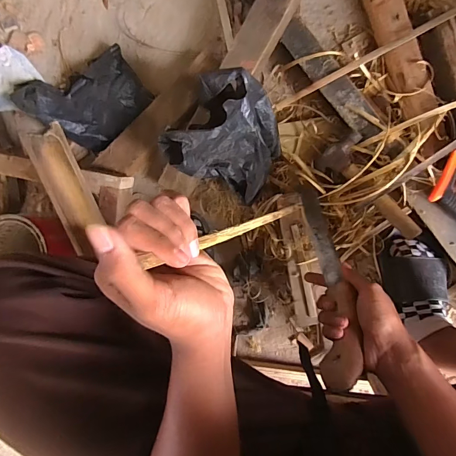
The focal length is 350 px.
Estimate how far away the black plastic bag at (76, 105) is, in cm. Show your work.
Edges: (22, 112), (119, 47)
Real size parallel to the image plane ≈ 24.1 cm
Apparent size = sqrt((119 - 22)^2 + (112 - 47)^2) = 117 px
Distance from the camera = focal length * real size / apparent size = 350 * 24.1 / 117 = 72.1 cm
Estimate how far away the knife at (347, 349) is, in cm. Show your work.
Edges: (315, 191), (338, 393)
Real size parallel to the image plane ≈ 29.0 cm
Apparent size = sqrt((338 - 315)^2 + (393 - 191)^2) = 203 px
Distance from the camera = focal length * real size / apparent size = 350 * 29.0 / 203 = 50.0 cm
